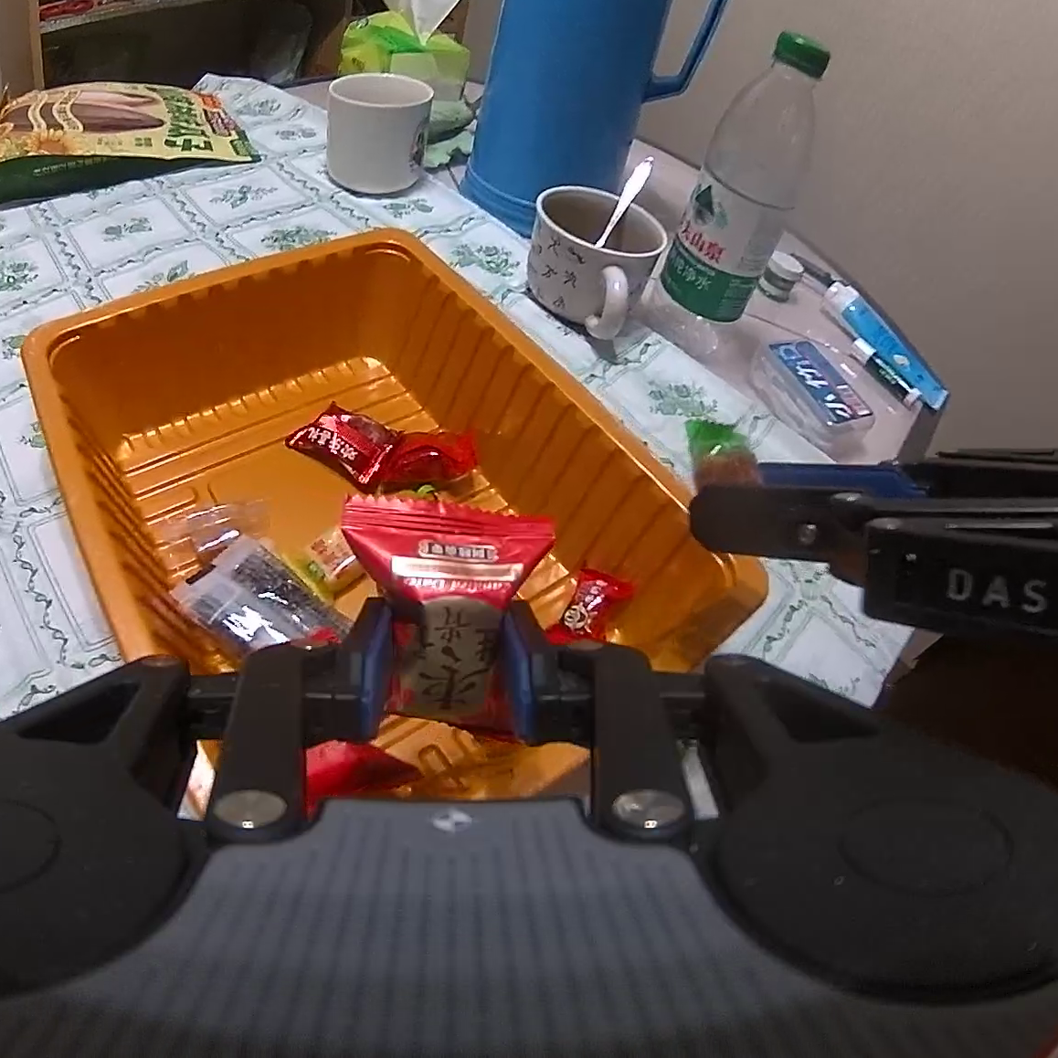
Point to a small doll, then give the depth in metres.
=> I can't spot any small doll.
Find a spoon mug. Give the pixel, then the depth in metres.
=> (594, 255), 0.382 m
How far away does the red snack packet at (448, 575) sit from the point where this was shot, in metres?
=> 0.142 m.
